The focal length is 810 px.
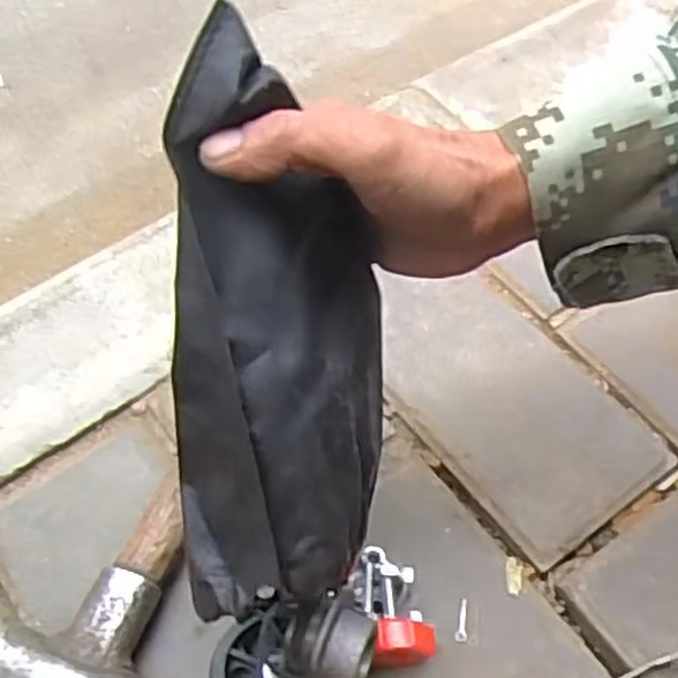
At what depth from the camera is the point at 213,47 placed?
29.3 cm

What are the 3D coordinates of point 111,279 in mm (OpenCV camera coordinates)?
(-167, -43, 590)

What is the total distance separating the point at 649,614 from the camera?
44.6cm

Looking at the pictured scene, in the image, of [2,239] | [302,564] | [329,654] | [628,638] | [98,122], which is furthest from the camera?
[98,122]

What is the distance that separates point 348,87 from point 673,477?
2.169 ft

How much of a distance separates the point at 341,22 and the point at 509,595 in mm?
823

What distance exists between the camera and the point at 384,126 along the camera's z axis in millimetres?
306

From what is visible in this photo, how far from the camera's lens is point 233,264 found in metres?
0.308

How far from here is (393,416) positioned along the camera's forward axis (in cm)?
52.2

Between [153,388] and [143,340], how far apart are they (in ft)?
0.135

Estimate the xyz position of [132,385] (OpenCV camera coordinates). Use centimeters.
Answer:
(-13.8, 3.1, 53.6)

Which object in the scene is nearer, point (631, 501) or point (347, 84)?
point (631, 501)

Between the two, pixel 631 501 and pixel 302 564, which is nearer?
pixel 302 564

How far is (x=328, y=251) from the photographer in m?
0.336

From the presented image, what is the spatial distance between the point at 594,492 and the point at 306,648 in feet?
0.685

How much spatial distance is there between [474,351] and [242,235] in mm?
278

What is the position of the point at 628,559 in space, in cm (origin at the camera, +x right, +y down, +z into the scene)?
(16.6, 12.7, 46.3)

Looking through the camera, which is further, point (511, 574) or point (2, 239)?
point (2, 239)

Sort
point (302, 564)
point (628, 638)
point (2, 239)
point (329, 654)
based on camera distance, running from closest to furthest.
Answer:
point (302, 564) → point (329, 654) → point (628, 638) → point (2, 239)

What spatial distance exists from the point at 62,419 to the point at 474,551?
27.3 centimetres

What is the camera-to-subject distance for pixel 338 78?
996 mm

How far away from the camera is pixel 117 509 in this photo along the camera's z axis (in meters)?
0.481

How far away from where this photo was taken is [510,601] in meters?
0.452
